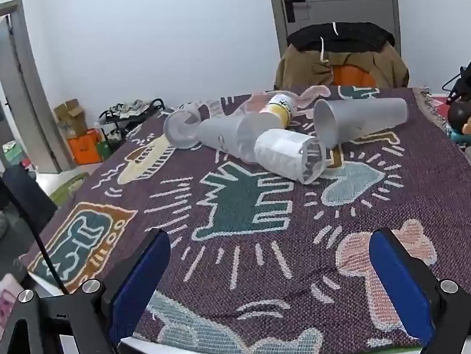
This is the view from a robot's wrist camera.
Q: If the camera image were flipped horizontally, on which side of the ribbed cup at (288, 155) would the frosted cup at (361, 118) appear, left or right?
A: left
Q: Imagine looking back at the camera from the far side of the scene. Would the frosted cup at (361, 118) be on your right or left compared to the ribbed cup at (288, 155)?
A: left
